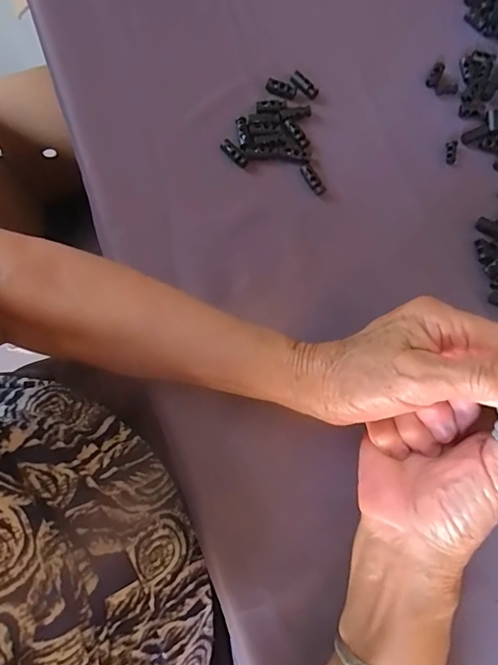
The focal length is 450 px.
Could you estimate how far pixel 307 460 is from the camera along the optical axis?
11.83 inches

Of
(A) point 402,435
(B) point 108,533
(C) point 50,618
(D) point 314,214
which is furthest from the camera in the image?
(D) point 314,214

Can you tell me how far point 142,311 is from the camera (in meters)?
0.271

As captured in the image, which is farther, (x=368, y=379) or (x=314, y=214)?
(x=314, y=214)

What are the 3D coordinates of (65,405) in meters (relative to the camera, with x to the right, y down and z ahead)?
(-0.141, 0.056, 0.346)

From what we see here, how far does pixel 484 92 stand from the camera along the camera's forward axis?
14.02 inches

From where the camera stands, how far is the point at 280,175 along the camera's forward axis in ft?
1.120

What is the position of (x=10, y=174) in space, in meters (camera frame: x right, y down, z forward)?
(-0.412, -0.274, 0.776)

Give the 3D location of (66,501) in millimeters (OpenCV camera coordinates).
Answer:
(-114, 106, 282)

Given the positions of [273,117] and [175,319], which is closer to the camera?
[175,319]

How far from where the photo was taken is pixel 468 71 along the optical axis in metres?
0.357

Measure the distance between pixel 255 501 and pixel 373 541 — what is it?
81mm

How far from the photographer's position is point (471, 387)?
212 millimetres

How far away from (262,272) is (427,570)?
0.688 ft

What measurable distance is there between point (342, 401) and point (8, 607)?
0.183 metres

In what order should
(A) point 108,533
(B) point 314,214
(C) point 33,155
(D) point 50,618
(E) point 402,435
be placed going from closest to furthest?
(D) point 50,618 → (E) point 402,435 → (A) point 108,533 → (B) point 314,214 → (C) point 33,155

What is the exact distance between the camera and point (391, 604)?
0.767ft

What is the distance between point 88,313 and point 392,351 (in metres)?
0.172

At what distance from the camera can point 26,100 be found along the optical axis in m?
0.654

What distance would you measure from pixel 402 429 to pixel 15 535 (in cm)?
20.8

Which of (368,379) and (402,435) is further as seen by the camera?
(402,435)

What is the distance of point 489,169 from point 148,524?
358 millimetres

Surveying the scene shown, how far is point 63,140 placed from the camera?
74.4cm
